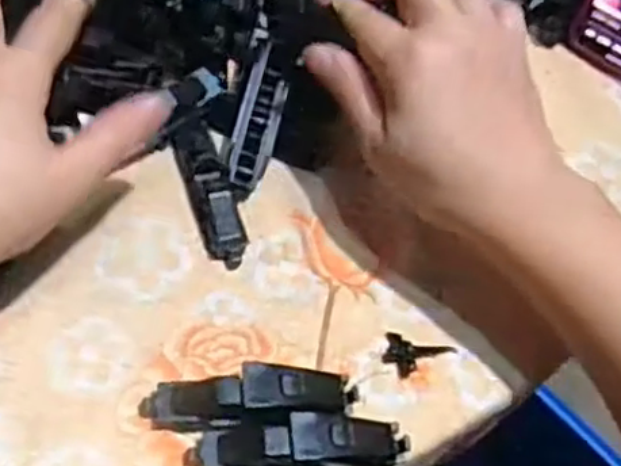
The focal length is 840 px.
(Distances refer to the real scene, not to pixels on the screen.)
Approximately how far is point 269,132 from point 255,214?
1.56 inches

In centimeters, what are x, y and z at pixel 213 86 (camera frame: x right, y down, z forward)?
(-4.7, -7.0, 39.5)

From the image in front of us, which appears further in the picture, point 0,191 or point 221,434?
point 221,434

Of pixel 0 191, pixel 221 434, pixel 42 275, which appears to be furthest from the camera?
pixel 42 275

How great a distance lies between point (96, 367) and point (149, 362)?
0.84 inches

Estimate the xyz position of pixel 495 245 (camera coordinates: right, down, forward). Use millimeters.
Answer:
(70, 4, 335)

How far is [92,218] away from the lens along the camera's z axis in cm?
37.6

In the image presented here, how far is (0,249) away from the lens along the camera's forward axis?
0.980ft

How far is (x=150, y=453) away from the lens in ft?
1.072

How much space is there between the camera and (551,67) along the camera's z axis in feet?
1.549

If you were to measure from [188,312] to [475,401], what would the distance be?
0.124 metres

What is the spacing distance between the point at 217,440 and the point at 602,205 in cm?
17.4

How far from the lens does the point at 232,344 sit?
0.356 metres

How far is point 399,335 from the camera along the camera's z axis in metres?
0.370

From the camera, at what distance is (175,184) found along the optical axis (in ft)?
1.288

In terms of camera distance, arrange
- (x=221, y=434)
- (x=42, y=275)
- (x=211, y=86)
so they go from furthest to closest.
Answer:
(x=211, y=86), (x=42, y=275), (x=221, y=434)

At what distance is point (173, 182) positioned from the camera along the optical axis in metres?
0.393

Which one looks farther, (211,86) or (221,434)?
(211,86)

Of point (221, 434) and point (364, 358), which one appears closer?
point (221, 434)

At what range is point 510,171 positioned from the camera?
0.331 m

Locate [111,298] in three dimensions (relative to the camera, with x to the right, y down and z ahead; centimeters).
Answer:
(-8.6, 2.8, 35.8)

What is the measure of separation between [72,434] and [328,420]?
0.322ft

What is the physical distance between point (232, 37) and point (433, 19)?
0.352ft
